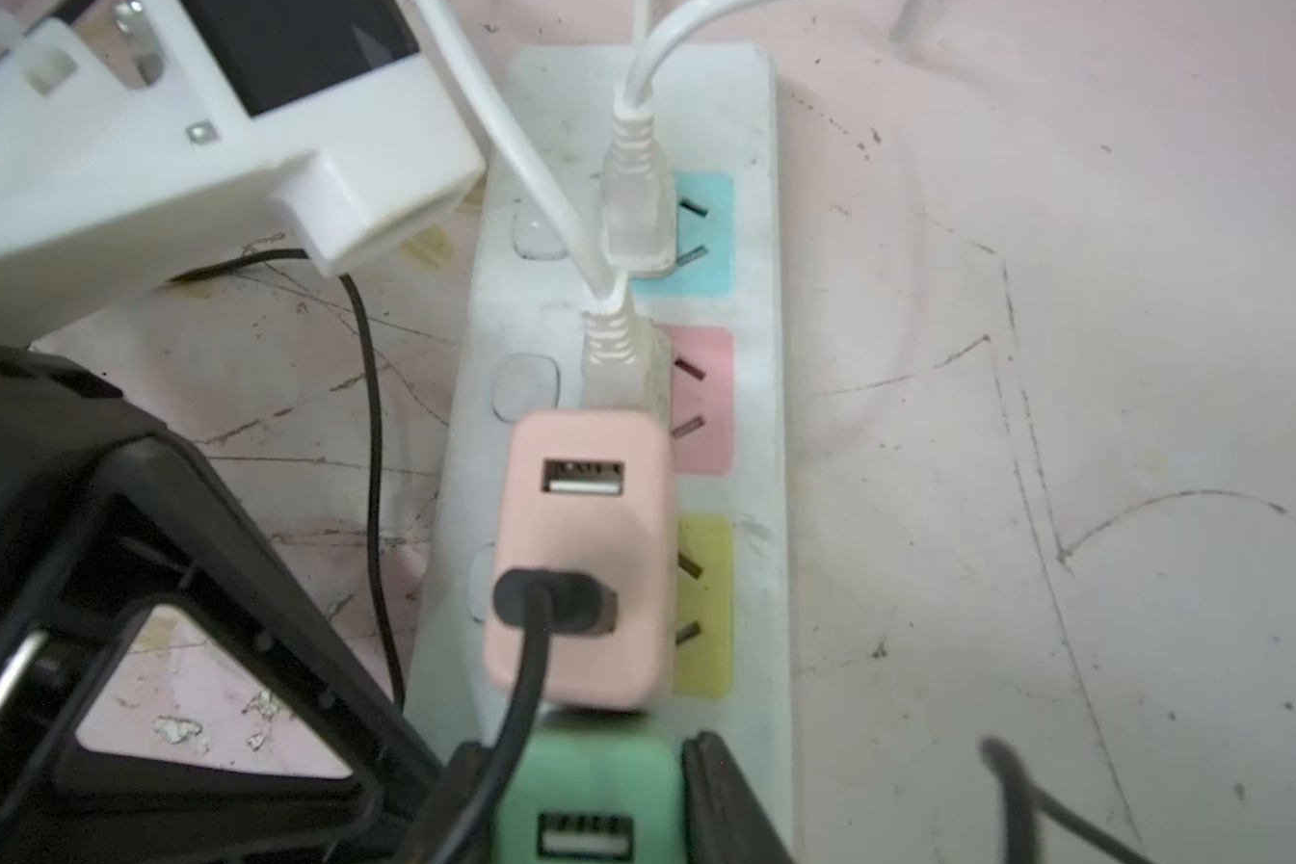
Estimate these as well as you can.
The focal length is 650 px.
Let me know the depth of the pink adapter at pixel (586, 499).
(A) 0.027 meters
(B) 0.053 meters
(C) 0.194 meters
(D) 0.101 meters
(D)
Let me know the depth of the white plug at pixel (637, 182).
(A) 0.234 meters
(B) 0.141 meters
(B)
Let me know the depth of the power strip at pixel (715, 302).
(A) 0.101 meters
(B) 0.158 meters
(B)
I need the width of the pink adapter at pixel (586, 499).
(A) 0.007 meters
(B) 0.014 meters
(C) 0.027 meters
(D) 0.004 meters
(C)
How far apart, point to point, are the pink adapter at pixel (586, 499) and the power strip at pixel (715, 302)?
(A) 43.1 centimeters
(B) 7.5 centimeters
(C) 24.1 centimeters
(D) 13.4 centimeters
(B)
